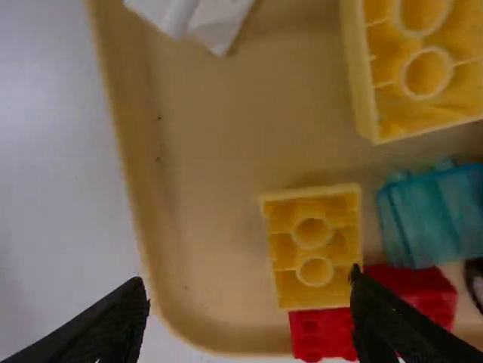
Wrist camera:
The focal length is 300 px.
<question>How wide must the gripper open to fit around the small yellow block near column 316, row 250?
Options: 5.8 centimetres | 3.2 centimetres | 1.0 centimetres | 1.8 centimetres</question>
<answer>3.2 centimetres</answer>
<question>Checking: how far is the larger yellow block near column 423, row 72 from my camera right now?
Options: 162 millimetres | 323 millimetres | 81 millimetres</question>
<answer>81 millimetres</answer>
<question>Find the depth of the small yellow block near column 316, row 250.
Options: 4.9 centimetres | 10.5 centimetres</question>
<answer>10.5 centimetres</answer>
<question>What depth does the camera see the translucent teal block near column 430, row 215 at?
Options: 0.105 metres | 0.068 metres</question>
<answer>0.105 metres</answer>
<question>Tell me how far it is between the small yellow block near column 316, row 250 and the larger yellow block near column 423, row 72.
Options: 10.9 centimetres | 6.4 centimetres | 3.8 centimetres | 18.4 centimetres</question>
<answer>6.4 centimetres</answer>
